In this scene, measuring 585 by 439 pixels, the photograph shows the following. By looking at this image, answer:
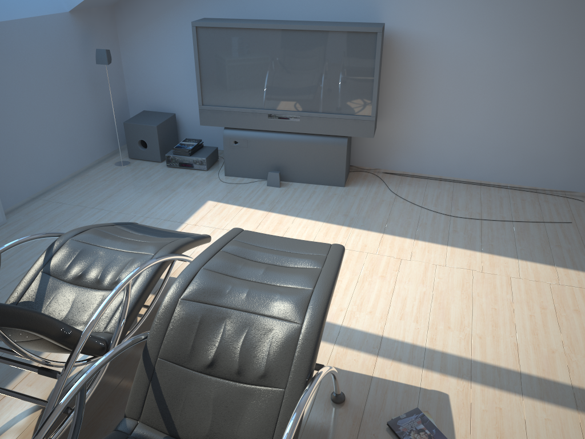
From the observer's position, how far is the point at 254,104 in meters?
4.75

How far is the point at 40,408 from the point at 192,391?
1.01 meters

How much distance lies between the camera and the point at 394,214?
14.3 feet

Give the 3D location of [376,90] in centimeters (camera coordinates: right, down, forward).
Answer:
(73, -113, 442)

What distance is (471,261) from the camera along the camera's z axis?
3.70 meters

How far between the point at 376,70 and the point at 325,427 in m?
3.03

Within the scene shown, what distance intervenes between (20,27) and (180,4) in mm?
1514

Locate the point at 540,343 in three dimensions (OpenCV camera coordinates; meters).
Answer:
(1.43, 0.72, 2.92)

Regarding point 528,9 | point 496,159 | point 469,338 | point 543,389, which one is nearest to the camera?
point 543,389

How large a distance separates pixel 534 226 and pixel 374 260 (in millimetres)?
1486

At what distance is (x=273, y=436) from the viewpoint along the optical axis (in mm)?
1866

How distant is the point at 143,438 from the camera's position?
1929mm

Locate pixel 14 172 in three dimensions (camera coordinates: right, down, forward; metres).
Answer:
(-2.40, -0.41, 4.37)

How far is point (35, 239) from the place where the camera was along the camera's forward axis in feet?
9.07

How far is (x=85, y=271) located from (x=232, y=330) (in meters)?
1.06

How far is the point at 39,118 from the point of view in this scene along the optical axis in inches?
179

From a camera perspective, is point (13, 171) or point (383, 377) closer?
point (383, 377)

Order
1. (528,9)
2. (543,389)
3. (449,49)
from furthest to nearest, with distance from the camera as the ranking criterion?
1. (449,49)
2. (528,9)
3. (543,389)

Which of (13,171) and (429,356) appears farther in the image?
(13,171)

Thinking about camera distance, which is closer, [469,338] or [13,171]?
[469,338]

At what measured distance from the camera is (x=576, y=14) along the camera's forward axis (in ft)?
13.3

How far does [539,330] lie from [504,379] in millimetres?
528

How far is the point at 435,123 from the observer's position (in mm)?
4798
